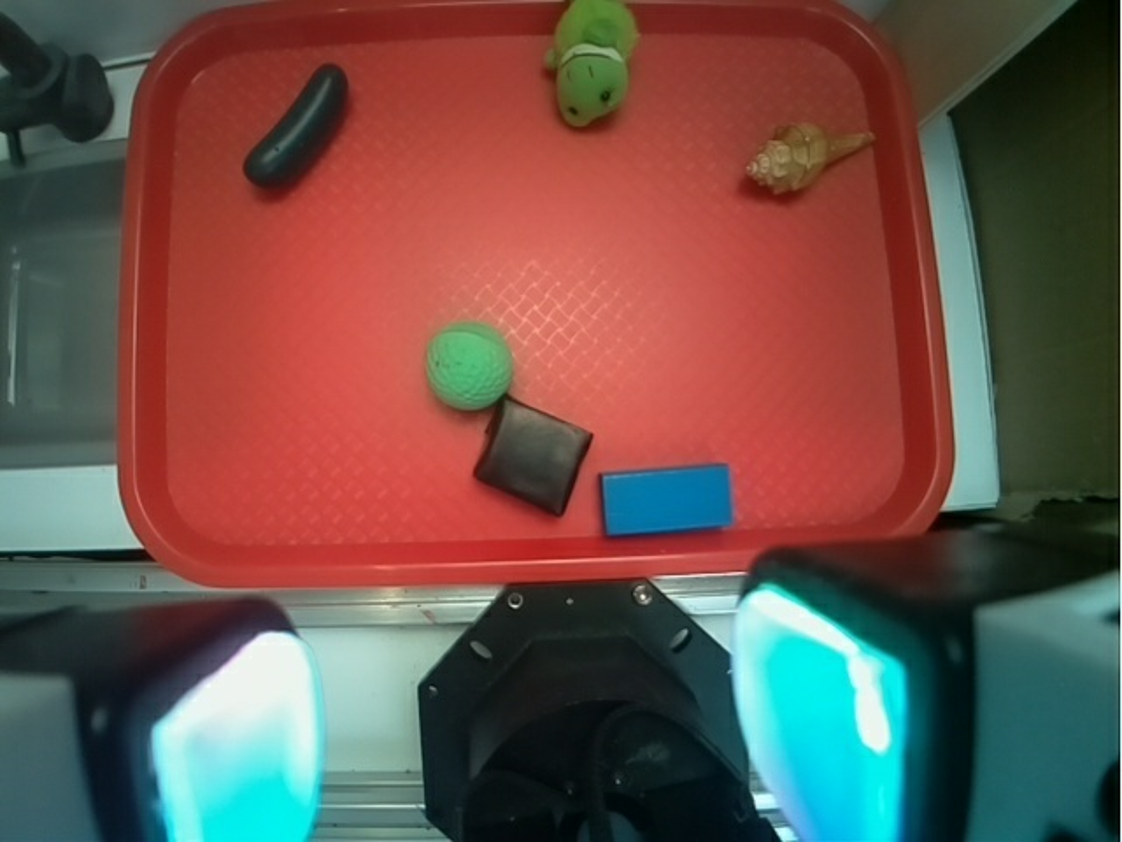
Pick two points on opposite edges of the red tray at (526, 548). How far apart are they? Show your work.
True span ≈ 40.4 cm
Edge pixels: (121, 293), (938, 293)
Span in the image = 938 - 121 = 817 px
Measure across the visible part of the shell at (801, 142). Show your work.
True span ≈ 2.7 cm
Edge pixels: (790, 125), (821, 172)
Span in the image = sqrt((821 - 790)^2 + (172 - 125)^2) = 56 px
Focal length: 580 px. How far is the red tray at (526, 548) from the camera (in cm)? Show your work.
Depth = focal length * true span / span in the image = 580 * 40.4 / 817 = 28.7 cm
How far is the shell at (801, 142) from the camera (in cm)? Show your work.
Depth = focal length * true span / span in the image = 580 * 2.7 / 56 = 28.0 cm
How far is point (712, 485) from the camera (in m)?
0.271
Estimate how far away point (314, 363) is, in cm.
28.4
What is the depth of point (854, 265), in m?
0.294
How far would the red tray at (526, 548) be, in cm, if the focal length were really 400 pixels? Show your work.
Depth = focal length * true span / span in the image = 400 * 40.4 / 817 = 19.8 cm
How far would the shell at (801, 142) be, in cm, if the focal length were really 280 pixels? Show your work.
Depth = focal length * true span / span in the image = 280 * 2.7 / 56 = 13.5 cm
